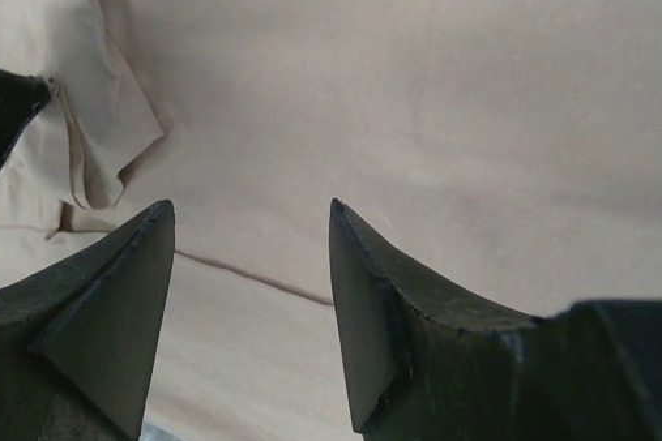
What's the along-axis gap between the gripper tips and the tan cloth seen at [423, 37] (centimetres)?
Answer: around 9.6 cm
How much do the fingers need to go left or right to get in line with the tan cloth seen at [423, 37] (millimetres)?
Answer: right 71 mm
